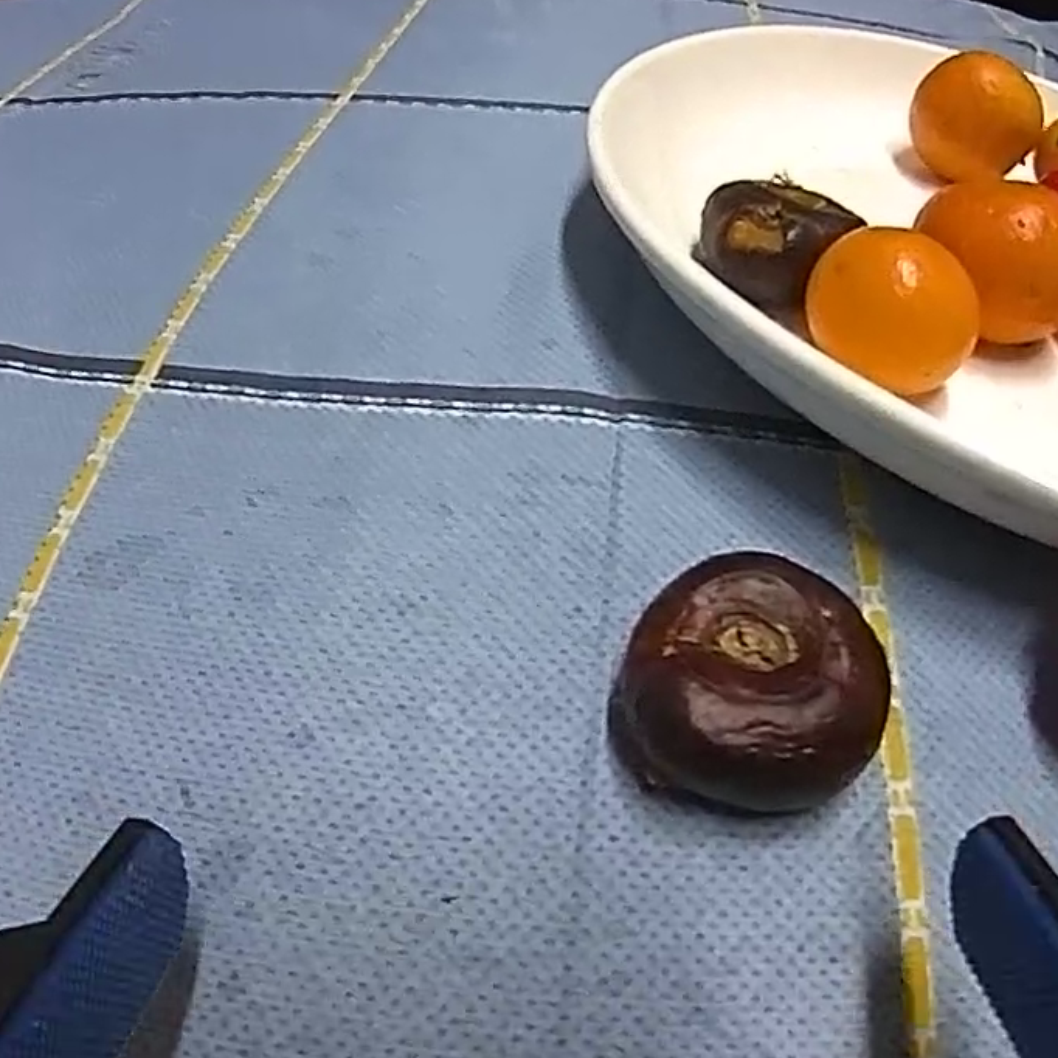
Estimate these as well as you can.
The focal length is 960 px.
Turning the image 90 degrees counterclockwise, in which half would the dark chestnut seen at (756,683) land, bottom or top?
Top

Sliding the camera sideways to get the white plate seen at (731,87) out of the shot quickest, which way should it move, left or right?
Left

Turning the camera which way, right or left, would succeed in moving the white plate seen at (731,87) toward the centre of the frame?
Right

